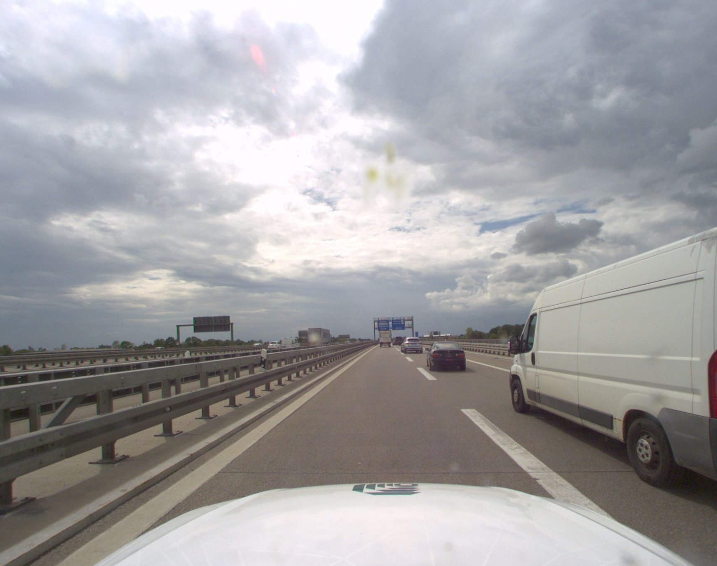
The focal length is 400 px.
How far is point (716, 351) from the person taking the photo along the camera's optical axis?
3002 millimetres

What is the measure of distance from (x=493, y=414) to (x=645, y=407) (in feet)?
12.5

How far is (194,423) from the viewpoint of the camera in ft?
23.0

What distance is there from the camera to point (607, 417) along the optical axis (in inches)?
175

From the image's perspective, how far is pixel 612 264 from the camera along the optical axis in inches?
188

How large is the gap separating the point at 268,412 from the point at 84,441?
449cm

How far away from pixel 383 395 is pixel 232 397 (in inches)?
151

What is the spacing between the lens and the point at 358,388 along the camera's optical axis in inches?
469

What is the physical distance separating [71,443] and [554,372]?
20.3 feet

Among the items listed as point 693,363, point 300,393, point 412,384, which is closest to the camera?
point 693,363

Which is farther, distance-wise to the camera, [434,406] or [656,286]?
[434,406]

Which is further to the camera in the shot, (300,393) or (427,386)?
(427,386)

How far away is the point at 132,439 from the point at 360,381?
29.5 feet

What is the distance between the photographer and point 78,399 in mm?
4415

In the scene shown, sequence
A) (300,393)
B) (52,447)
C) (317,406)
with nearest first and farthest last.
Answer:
(52,447) < (317,406) < (300,393)

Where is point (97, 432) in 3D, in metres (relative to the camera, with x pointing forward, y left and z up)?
(4.26, 2.75, -1.57)

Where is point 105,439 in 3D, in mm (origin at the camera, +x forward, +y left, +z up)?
(4235, 2656, -1638)

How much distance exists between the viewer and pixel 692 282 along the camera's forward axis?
339 centimetres

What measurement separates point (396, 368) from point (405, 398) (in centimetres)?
1038

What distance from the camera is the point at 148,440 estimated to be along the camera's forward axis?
5.76 meters

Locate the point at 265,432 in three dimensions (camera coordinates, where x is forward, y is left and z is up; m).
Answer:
(6.39, 1.50, -2.41)

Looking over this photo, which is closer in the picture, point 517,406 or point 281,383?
point 517,406

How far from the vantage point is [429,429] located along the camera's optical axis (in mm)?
6331
